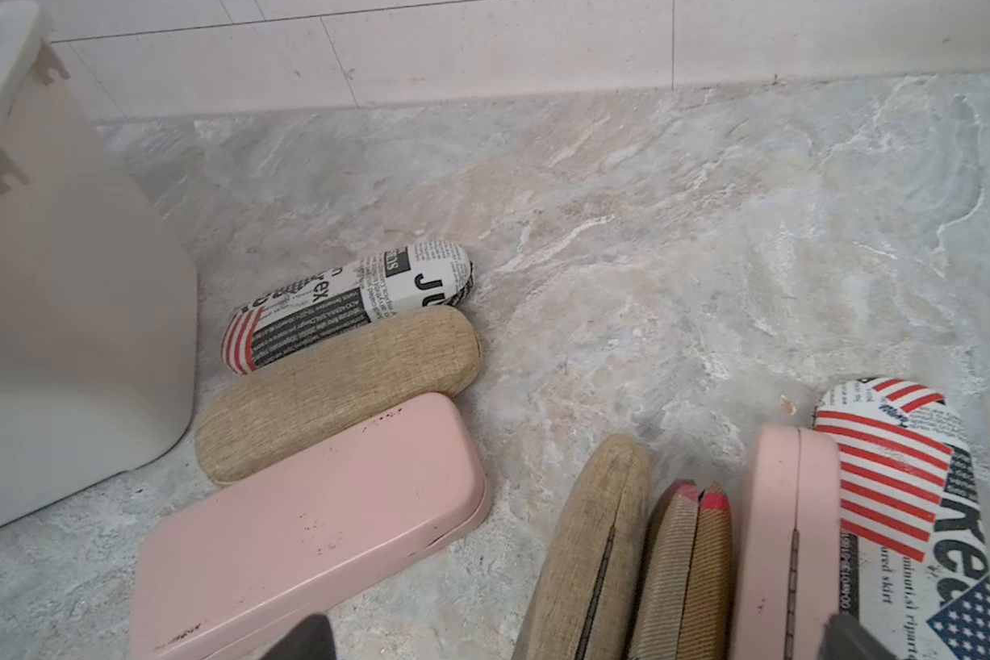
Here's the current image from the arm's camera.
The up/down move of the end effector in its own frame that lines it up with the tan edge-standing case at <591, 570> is 3 in down.
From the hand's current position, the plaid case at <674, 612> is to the right.
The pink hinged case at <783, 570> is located 4 in from the end effector's fingertips.
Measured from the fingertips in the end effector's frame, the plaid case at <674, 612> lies 1 in right, 3 in down and 3 in forward.
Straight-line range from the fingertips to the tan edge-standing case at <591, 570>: 4 in.
